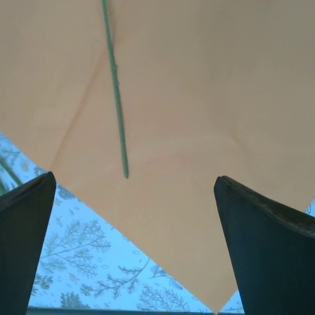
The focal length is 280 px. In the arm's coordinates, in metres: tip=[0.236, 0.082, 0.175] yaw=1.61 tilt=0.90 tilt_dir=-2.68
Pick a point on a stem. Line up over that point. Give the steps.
Stem: at (125, 171)
Spot straight below the gripper: (207, 153)
Offset right in the image ≈ -0.099 m
Offset up in the image ≈ -0.027 m
Image right, in the arm's axes = (cos(yaw), sin(yaw)) = (cos(1.61), sin(1.61)) = (-0.039, 0.999)
Image up, in the arm's axes = (-sin(yaw), cos(yaw)) = (-0.999, -0.039)
Move = offset right × image right + offset up × image up = -0.099 × (-0.039, 0.999) + (-0.027) × (-0.999, -0.039) = (0.031, -0.098) m
New position = tip + move = (0.236, 0.082) + (0.031, -0.098) = (0.267, -0.016) m
Length of the move = √(0.031² + (-0.098)²) = 0.103 m
Lined up before moving (within 0.02 m)? 0.103 ≥ 0.02, so no
